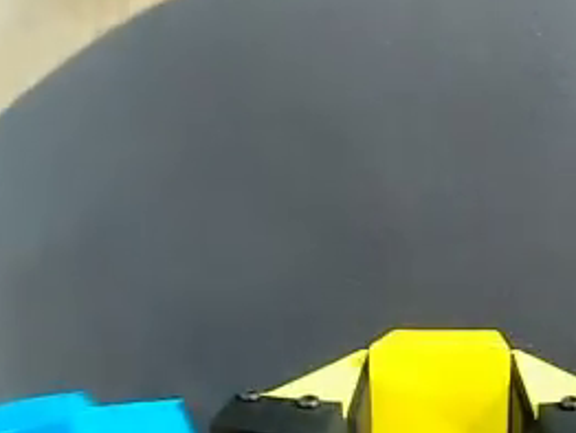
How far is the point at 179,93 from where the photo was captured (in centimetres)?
24.3

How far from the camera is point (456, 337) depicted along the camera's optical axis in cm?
10.2

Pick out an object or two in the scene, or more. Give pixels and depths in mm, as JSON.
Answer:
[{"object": "held cube", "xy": [440, 412], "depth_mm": 93}]

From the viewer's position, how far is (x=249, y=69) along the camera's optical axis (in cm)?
23.0

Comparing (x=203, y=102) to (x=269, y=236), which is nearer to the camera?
(x=269, y=236)

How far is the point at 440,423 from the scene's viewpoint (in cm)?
9.3

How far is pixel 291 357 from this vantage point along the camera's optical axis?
0.613 feet

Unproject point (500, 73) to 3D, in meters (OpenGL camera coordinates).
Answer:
(0.093, 0.065, -0.184)

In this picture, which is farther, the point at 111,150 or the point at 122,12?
the point at 122,12

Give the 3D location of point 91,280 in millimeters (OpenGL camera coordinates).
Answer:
(-108, -34, -233)

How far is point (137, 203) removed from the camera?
0.766ft

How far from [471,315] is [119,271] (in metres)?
0.17

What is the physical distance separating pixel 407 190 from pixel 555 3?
0.403 ft

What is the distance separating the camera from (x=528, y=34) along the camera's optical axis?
183mm

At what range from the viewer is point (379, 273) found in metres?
0.18

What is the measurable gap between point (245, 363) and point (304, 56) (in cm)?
14.6

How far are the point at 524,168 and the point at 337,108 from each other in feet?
0.29

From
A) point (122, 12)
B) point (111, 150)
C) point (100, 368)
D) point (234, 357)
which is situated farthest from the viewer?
point (122, 12)
